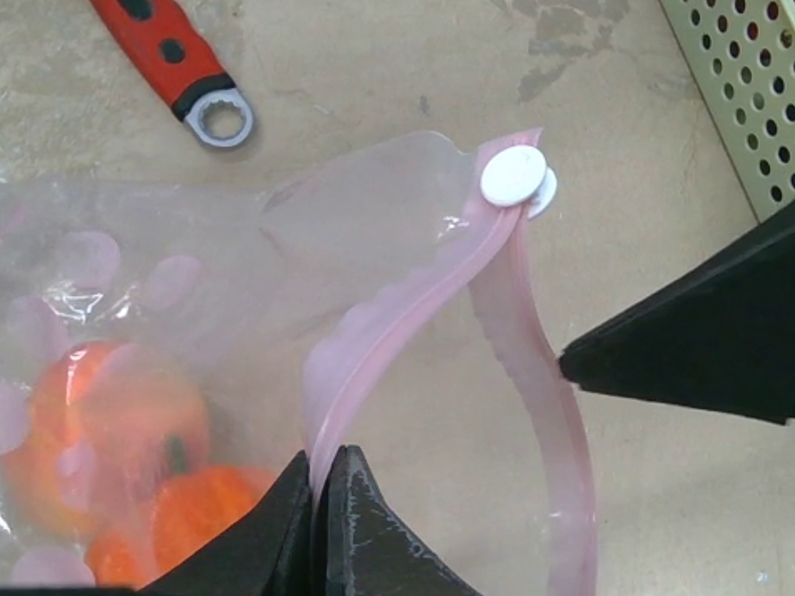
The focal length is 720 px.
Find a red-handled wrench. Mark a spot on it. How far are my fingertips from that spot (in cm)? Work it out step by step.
Where the fingertips would meet: pixel (330, 457), depth ~ 14.8 cm
Red-handled wrench: pixel (164, 45), depth ~ 35.1 cm
Forward = object depth - fingertip depth = 35.1 - 14.8 = 20.3 cm
Right of the fingertips ~ -9.3 cm
Down from the fingertips ~ -16.9 cm
Distance = sqrt(forward**2 + right**2 + down**2) = sqrt(20.3**2 + (-9.3)**2 + (-16.9)**2) = 28.0 cm
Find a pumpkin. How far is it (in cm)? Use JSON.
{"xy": [130, 437], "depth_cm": 26.6}
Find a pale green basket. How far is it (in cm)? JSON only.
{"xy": [787, 132], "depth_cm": 33.9}
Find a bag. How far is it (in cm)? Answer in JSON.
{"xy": [80, 337], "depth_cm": 31.2}
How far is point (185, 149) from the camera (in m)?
0.356
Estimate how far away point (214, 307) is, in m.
0.339
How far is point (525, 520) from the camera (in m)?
0.342
